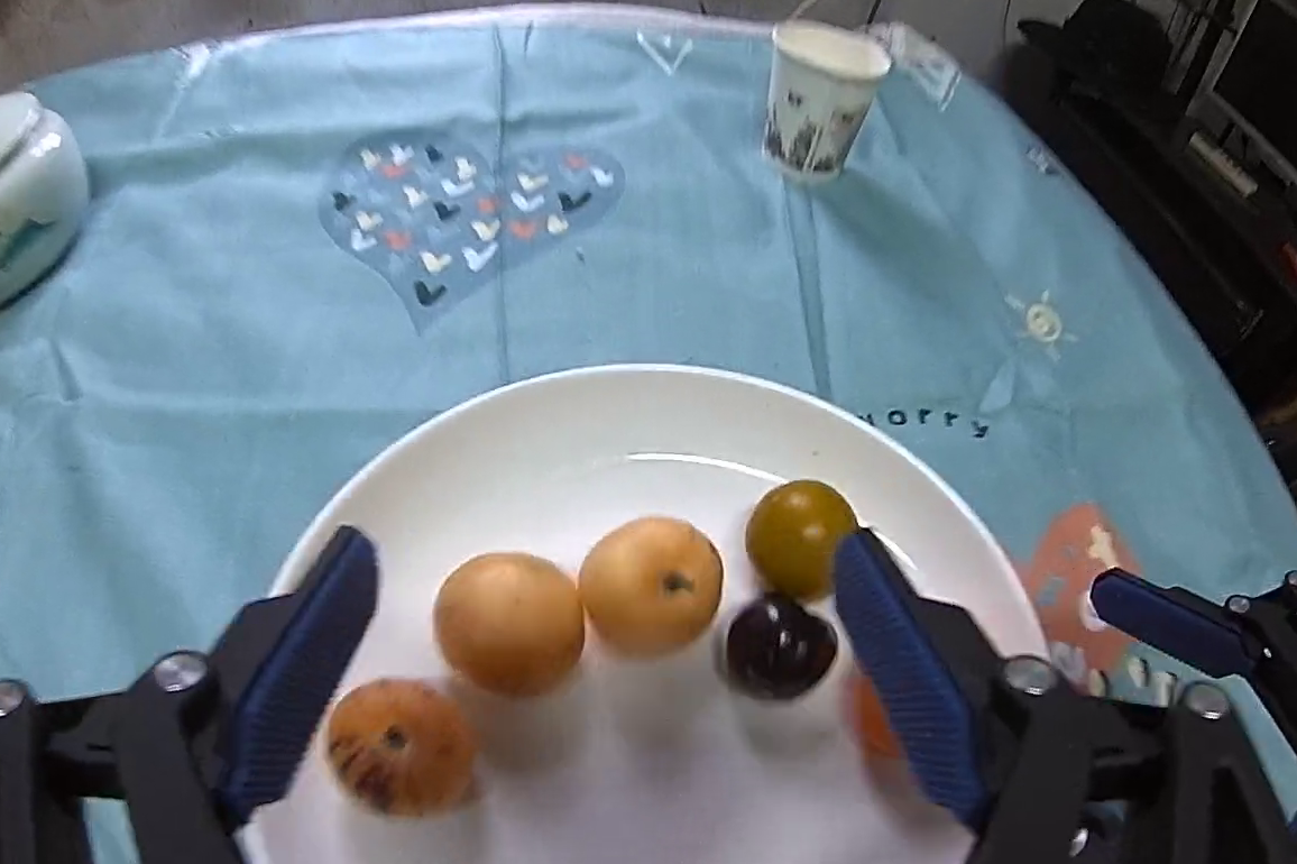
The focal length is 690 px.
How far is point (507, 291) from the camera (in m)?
0.321
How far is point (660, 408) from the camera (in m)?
0.249
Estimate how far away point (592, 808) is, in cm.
17.4
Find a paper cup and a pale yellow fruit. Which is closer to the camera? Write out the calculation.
Paper cup: pixel (824, 69), depth ~ 34.3 cm
Pale yellow fruit: pixel (649, 586), depth ~ 19.4 cm
Comparison: 19.4 < 34.3
Closer to the camera: pale yellow fruit
